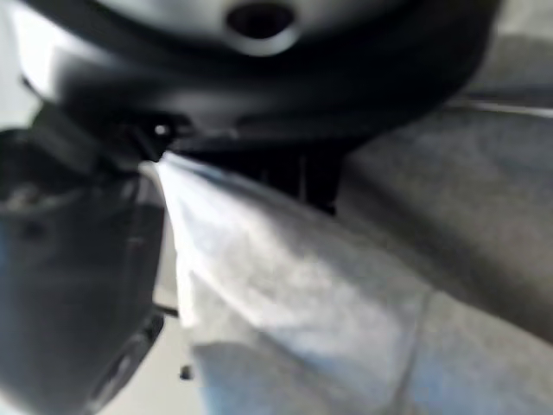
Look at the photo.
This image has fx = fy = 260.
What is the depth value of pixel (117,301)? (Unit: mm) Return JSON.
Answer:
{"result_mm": 63}
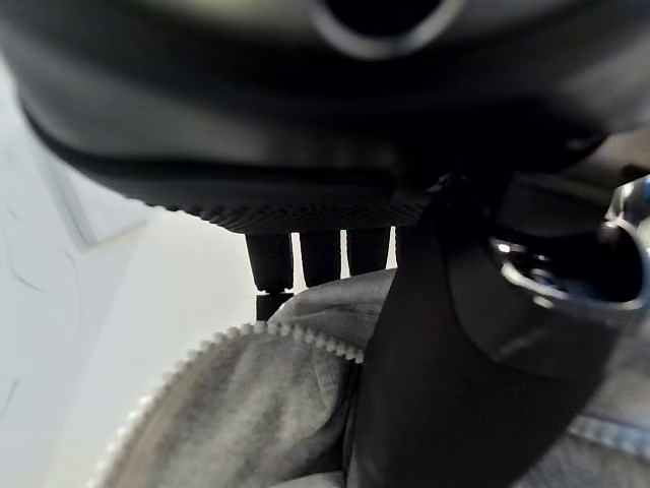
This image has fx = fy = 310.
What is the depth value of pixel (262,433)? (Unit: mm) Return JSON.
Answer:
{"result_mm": 108}
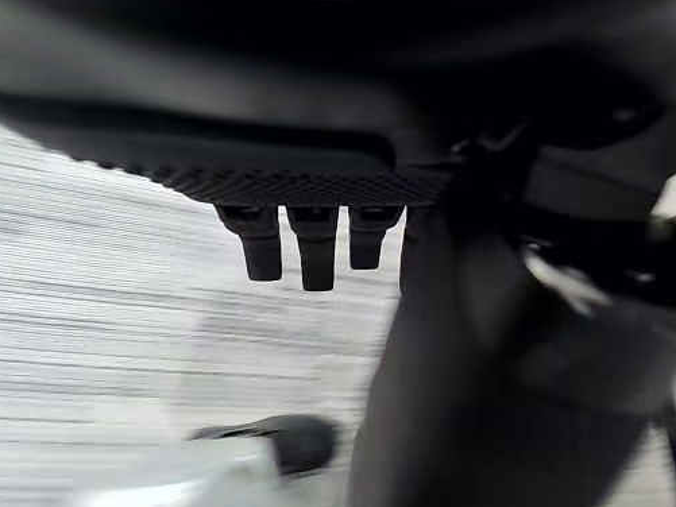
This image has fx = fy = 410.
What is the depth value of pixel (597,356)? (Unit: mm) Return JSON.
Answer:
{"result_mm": 64}
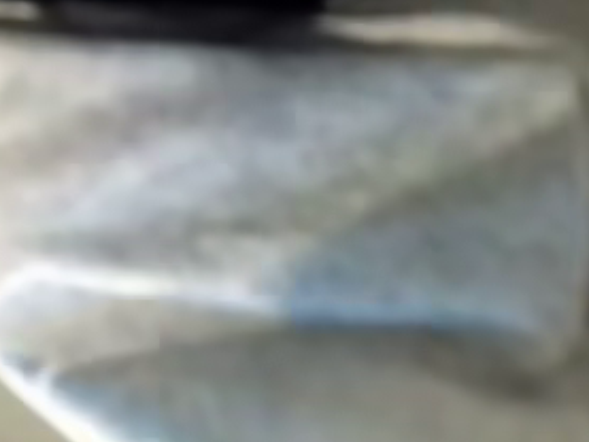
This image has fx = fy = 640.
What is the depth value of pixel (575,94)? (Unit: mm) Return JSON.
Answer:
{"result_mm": 84}
